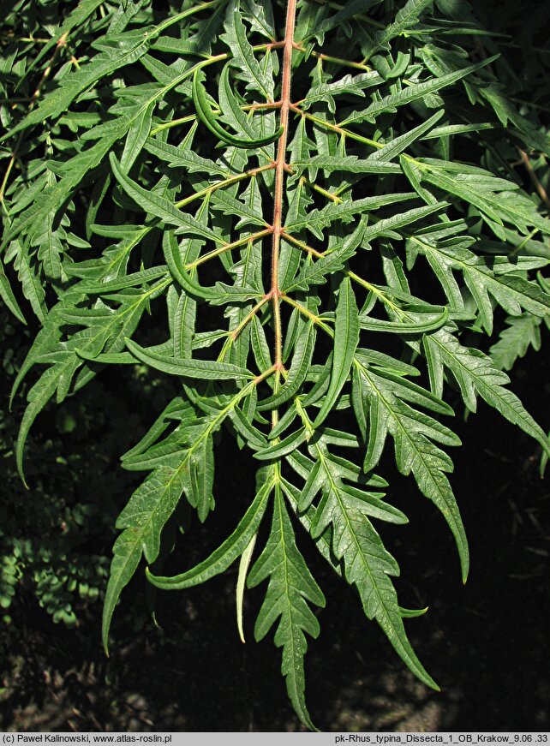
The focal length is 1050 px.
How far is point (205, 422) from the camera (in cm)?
42.6
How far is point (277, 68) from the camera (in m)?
0.477
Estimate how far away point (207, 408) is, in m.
0.424
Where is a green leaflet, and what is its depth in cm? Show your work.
Position in the image: (361, 555)
Endpoints: (312, 447), (432, 687)
Size in pixels = √((432 - 312)² + (687 - 447)²) = 268 px
Physical size ≈ 10.5 cm
Depth = focal length × physical size / size in pixels = 1050 × 10.5 / 268 = 41.1 cm
